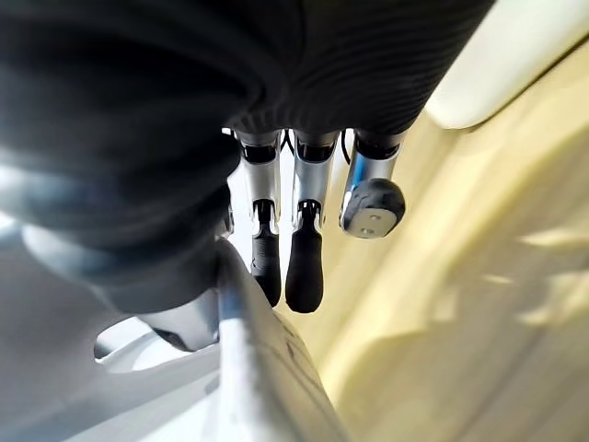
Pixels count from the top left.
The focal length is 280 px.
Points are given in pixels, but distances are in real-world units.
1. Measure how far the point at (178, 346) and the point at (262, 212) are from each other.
Approximately 7.4cm.
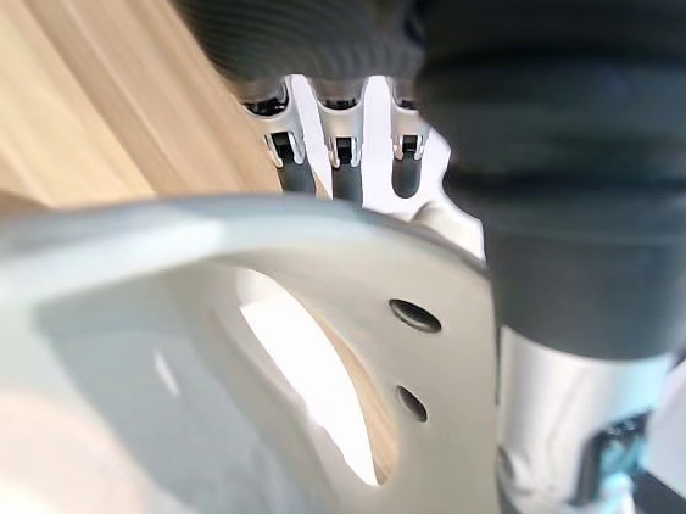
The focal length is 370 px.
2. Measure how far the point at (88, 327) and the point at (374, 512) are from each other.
Approximately 15.5cm.
